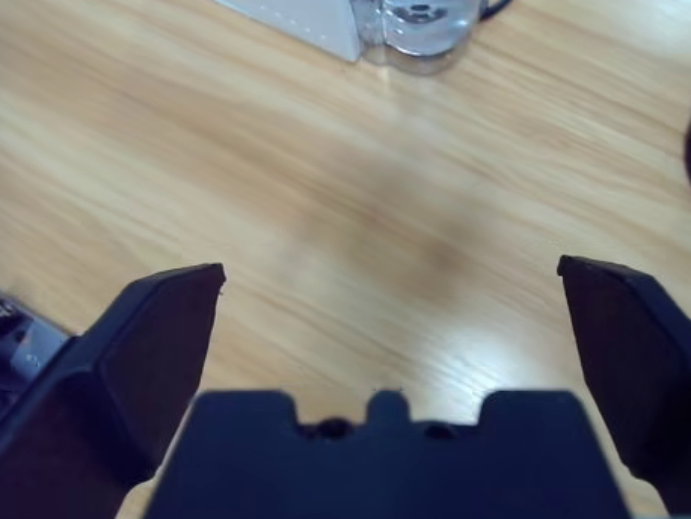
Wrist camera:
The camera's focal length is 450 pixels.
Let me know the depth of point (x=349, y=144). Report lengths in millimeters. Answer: 327 mm
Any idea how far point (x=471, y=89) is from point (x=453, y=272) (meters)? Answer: 0.130 m
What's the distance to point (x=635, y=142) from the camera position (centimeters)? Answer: 29.3 cm
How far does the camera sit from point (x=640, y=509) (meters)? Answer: 0.243 m
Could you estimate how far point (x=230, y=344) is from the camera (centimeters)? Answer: 32.2 cm
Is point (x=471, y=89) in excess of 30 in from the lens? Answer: No
